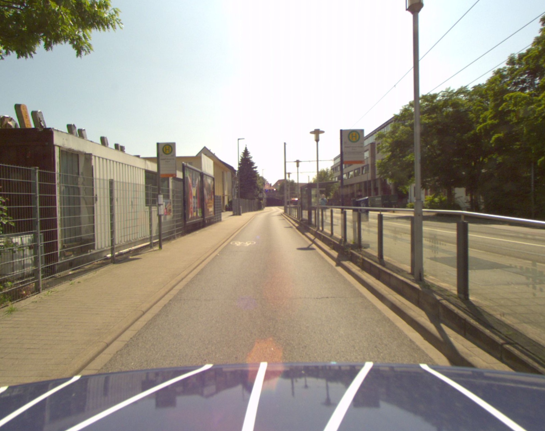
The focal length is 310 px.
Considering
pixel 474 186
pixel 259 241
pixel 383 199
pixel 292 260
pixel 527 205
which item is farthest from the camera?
pixel 383 199

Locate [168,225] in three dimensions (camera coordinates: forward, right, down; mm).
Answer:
(13171, -4487, 427)

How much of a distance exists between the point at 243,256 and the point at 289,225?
42.9 ft

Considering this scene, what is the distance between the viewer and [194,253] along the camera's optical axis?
10088mm

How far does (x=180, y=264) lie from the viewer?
8.15m

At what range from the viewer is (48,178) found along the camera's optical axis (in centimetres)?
611

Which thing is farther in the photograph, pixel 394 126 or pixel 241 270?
pixel 394 126

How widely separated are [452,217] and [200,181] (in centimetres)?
2286

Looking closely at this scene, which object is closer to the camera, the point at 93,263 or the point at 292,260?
the point at 93,263

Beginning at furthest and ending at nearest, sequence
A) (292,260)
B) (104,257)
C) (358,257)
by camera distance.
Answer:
(292,260), (104,257), (358,257)

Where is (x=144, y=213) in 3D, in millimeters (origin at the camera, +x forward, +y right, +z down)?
(9383, -3945, -68)

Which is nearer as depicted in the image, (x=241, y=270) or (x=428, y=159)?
(x=241, y=270)

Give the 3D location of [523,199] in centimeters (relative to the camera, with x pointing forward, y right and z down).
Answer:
(2007, 1578, -101)

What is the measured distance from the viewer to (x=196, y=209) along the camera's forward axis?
15934mm

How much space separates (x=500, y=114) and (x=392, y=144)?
30.9 ft

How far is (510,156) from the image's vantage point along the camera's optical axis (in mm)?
20889

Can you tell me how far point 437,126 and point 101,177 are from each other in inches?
1200

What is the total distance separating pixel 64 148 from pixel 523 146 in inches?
949

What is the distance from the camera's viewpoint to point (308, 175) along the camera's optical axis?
44216 millimetres

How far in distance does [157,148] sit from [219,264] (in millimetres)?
4195

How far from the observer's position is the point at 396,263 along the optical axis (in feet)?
22.0

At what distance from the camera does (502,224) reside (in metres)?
20.5

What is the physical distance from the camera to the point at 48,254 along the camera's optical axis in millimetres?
6038
